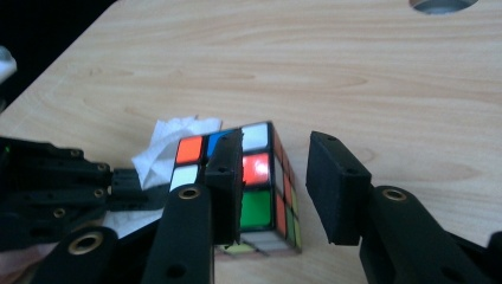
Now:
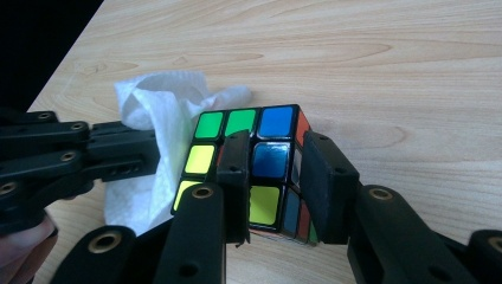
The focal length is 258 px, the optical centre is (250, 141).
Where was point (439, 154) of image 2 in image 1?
[400, 174]
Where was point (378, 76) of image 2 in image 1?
[354, 104]
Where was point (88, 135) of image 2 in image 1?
moved
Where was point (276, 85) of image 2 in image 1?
[264, 104]
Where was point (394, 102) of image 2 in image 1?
[366, 127]
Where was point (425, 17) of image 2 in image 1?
[395, 59]
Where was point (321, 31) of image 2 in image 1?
[308, 61]
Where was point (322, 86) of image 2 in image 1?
[305, 108]
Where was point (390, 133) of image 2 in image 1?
[360, 153]
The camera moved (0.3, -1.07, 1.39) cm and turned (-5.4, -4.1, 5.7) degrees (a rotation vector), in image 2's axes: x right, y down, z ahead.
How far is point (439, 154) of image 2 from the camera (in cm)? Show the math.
Same point in image 1: (400, 174)
Lens distortion: small
With the camera's turn undone = (400, 174) rotated by (5.4, 4.1, -5.7) degrees = (426, 134)
Disparity in y = 134 - 154 = -20 px
Pixels from centre = 134 - 141 = -7 px
Depth = (focal length * move down - pixels from centre * move ahead) / disparity = (258 * (-1.07) - (-7) * 1.39) / (-20) = (-276.06 - (-9.73)) / (-20) = -266.33 / (-20) = 13.3 cm
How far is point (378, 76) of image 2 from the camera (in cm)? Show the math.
Same point in image 1: (354, 104)
Lens distortion: small
With the camera's turn undone = (354, 104) rotated by (5.4, 4.1, -5.7) degrees = (373, 65)
Disparity in y = 65 - 76 = -11 px
Pixels from centre = 65 - 141 = -76 px
Depth = (focal length * move down - pixels from centre * move ahead) / disparity = (258 * (-1.07) - (-76) * 1.39) / (-11) = (-276.06 - (-105.64)) / (-11) = -170.42 / (-11) = 15.5 cm
